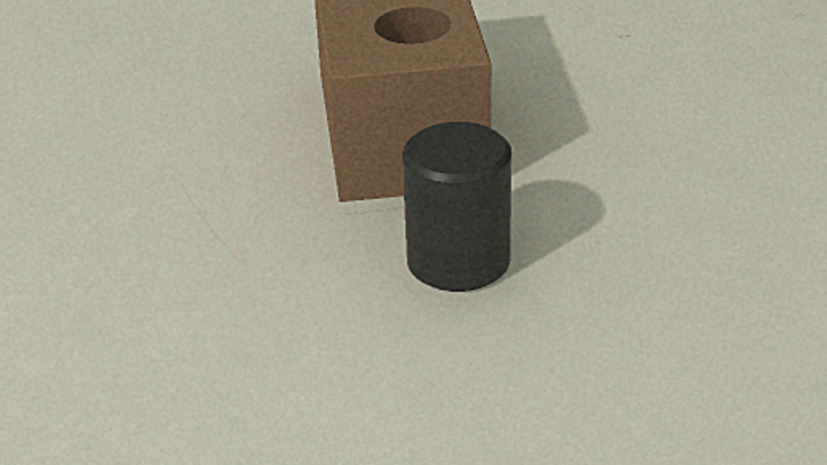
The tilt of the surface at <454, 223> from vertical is 0°.
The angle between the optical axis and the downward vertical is 55°.
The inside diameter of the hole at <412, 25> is 20 millimeters.
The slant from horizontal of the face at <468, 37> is 0°.
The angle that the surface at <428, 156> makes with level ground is 0°.
